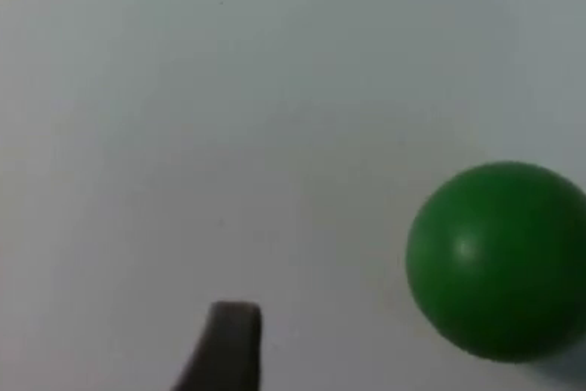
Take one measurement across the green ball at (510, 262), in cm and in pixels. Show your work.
True size ~ 4.1 cm
Endpoints: (510, 162), (510, 362)
Apparent size = 362 - 162 = 200 px
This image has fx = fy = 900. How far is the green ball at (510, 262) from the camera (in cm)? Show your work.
Depth = focal length * true size / apparent size = 900 * 4.1 / 200 = 18.4 cm
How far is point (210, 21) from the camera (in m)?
0.246
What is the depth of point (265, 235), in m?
0.229
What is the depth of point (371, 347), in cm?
21.9
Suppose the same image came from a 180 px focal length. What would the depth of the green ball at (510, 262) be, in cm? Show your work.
Depth = focal length * true size / apparent size = 180 * 4.1 / 200 = 3.7 cm
